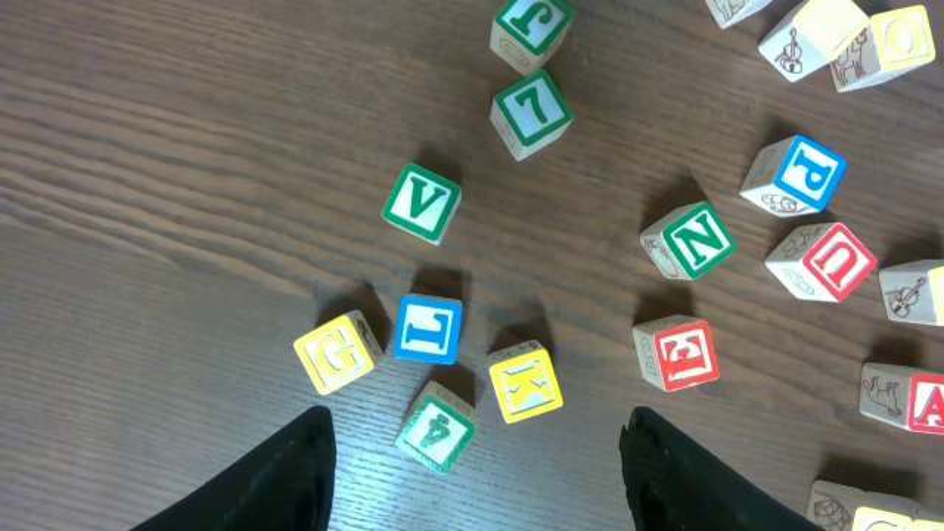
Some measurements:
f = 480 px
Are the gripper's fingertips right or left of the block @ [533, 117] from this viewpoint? left
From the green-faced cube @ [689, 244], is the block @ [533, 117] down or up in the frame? up
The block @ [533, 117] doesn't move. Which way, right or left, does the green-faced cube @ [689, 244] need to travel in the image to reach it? left
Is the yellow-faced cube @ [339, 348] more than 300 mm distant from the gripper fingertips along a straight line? no
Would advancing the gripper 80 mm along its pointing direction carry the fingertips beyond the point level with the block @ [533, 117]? no
